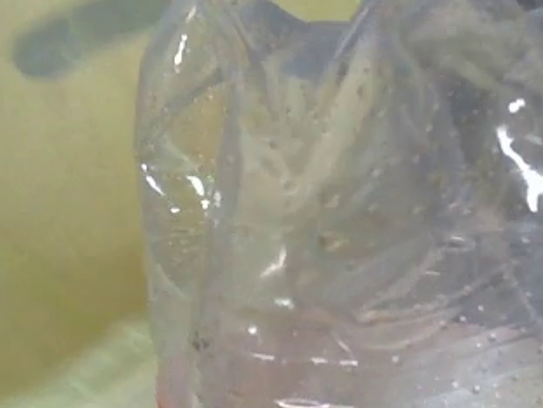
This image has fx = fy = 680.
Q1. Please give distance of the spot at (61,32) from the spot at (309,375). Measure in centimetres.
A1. 34 centimeters

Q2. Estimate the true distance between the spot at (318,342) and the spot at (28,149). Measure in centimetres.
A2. 35 centimeters

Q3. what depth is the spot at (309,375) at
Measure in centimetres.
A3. 7 centimeters

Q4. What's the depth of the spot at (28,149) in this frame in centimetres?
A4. 39 centimeters

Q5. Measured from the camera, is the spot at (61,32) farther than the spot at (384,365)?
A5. yep

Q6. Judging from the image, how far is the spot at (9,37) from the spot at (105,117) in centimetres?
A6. 6 centimeters

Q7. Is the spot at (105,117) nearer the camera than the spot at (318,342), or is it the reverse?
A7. the spot at (318,342)

